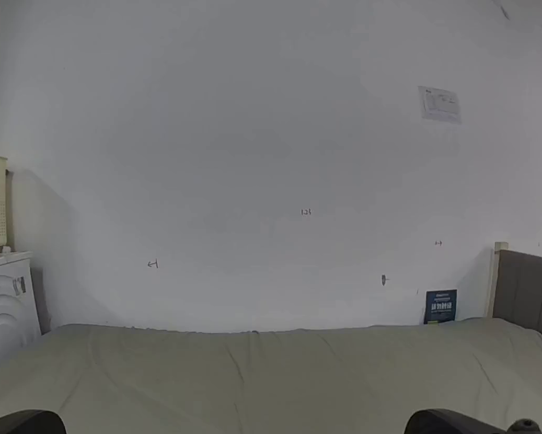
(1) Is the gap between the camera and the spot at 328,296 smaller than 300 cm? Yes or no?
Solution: yes
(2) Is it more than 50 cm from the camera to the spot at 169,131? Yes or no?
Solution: yes
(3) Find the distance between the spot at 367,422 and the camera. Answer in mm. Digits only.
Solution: 514
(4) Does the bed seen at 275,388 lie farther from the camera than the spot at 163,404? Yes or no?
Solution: yes
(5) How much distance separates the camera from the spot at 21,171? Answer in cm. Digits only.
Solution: 117.3
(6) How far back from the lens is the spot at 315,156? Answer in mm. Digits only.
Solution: 1204
